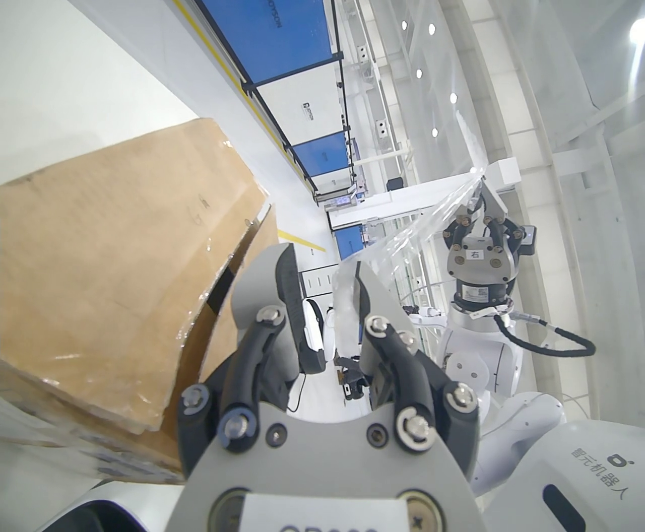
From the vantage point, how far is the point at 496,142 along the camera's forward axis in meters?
4.81

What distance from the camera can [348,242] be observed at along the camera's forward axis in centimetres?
646.3

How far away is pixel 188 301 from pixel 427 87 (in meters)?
7.53

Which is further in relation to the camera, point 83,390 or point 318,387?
point 318,387

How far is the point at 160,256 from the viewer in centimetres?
16.7

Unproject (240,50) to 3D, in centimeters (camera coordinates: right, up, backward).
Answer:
(-83.9, 200.7, -213.7)

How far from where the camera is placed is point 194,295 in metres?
0.19

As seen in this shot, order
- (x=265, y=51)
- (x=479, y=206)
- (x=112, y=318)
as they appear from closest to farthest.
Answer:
(x=112, y=318) < (x=479, y=206) < (x=265, y=51)

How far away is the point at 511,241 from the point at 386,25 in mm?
8009

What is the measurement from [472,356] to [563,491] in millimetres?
183

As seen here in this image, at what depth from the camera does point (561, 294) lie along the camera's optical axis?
4.44 meters

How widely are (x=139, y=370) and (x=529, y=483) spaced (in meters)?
0.46

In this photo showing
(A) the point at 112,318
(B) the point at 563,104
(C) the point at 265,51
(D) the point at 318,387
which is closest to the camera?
(A) the point at 112,318

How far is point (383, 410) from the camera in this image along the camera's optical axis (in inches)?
2.45

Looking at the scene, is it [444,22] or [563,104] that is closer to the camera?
[563,104]

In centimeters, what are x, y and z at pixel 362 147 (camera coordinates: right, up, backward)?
(82.4, 295.0, -595.8)

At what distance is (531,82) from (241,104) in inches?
205.44

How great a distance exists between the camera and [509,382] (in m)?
0.28

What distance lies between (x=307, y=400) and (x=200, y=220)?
2800 mm

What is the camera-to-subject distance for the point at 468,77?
4800mm

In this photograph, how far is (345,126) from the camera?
3539 millimetres

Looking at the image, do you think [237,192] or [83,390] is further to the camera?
[237,192]

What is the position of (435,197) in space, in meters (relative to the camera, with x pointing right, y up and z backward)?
(2.475, 1.598, -5.591)
